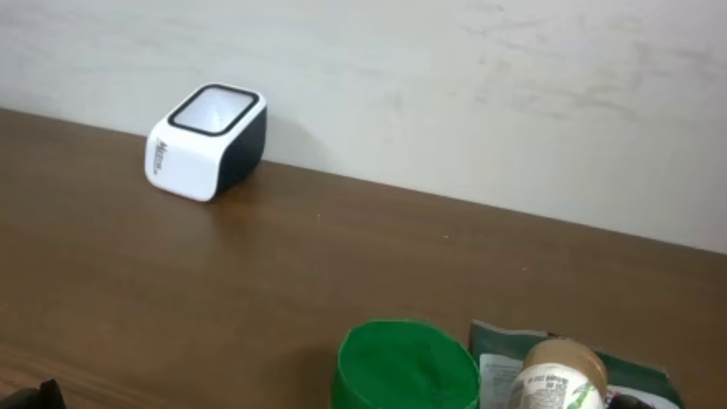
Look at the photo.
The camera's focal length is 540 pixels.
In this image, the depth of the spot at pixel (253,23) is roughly 60.3 centimeters.
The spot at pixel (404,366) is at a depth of 24.1 centimeters.
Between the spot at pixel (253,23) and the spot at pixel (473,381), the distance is 49.2 centimeters.
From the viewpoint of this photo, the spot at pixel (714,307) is 50.2 centimeters away.
